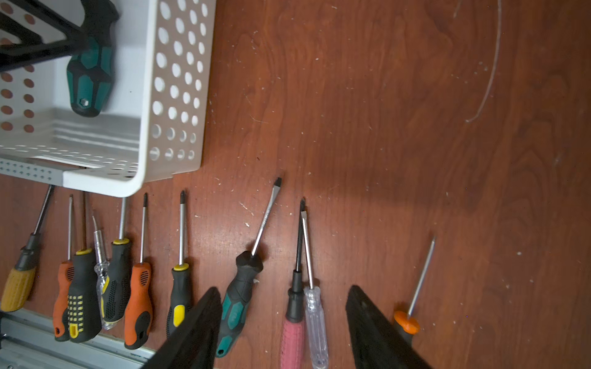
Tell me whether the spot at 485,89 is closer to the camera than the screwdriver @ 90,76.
yes
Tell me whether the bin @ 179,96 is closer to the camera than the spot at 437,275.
yes
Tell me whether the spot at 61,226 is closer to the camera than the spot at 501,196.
no
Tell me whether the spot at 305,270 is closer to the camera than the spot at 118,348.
yes
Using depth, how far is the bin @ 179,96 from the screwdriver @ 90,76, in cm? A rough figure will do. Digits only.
13
